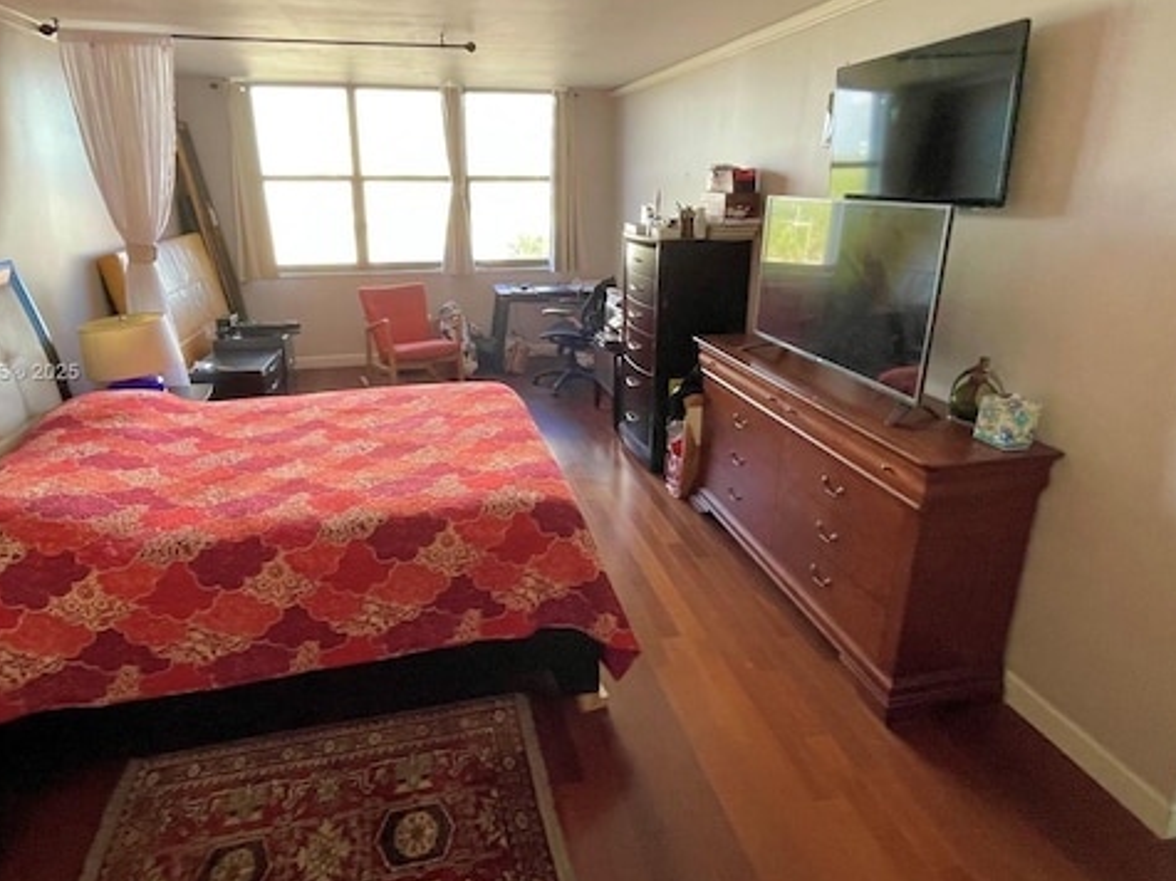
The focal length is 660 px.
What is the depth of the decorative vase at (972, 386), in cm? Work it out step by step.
Edges: (993, 367), (948, 416)
Physical size ≈ 20.9 cm
Size in pixels = √((993 - 948)² + (416 - 367)²) = 67 px
Depth = focal length · physical size / size in pixels = 660 · 20.9 / 67 = 205.9 cm
